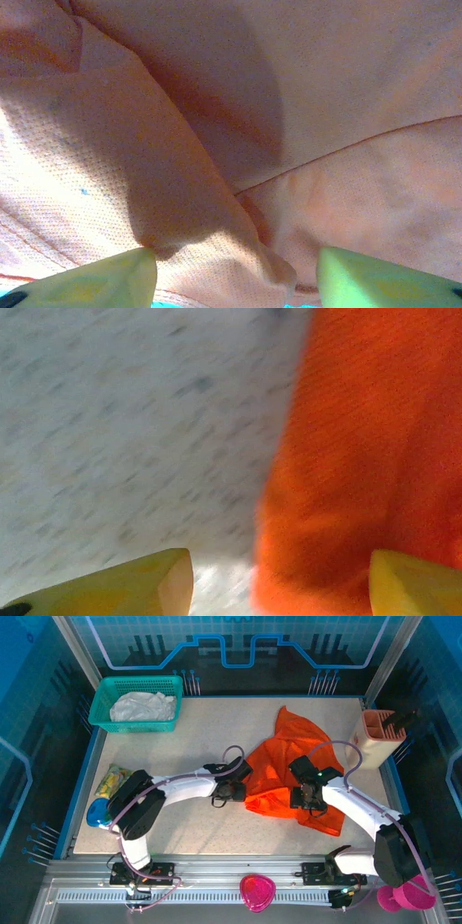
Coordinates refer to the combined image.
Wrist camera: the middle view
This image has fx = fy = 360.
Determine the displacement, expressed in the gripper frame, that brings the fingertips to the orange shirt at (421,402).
right: 43mm; up: 33mm; forward: 34mm
